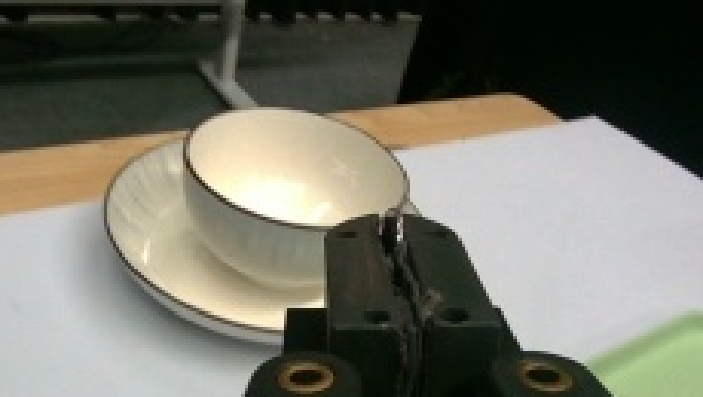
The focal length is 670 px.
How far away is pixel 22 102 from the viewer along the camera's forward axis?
1.673 m

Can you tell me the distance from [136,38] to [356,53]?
2.570 feet

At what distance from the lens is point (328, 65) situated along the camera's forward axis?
2310mm

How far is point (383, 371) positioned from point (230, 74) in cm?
191.4

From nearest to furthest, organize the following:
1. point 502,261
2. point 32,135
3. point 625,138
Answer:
1. point 502,261
2. point 625,138
3. point 32,135

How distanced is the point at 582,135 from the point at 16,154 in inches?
19.58

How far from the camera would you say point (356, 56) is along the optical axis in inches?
96.14

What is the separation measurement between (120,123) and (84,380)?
1507 mm

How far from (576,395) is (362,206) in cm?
30.0

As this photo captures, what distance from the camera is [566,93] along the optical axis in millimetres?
1317

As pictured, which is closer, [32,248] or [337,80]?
[32,248]

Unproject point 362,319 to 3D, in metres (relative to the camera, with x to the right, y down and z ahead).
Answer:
(0.001, 0.015, 0.082)

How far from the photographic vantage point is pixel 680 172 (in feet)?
2.088

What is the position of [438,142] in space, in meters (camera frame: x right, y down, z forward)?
(0.078, -0.050, 0.613)

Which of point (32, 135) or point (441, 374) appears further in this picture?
point (32, 135)

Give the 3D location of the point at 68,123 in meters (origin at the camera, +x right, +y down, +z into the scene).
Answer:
(-0.702, -0.185, 1.633)

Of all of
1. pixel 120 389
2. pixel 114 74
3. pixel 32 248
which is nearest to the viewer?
pixel 120 389

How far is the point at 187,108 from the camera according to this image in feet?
6.052

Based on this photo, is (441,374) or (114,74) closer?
(441,374)

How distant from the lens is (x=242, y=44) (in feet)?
7.553

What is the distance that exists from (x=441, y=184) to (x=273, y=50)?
6.259 ft

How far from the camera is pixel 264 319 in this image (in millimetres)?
332

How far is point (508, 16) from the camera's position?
4.716 ft
